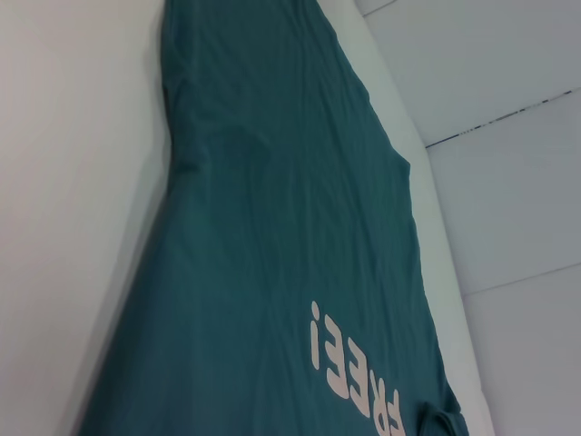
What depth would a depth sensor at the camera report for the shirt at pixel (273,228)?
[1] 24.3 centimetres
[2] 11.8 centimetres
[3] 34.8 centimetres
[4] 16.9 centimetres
3
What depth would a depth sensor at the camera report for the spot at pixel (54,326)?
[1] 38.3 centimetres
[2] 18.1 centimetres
2
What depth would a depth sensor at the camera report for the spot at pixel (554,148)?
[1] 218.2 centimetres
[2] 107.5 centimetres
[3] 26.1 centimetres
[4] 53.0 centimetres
2
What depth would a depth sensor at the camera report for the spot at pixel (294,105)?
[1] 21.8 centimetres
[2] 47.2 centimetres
2
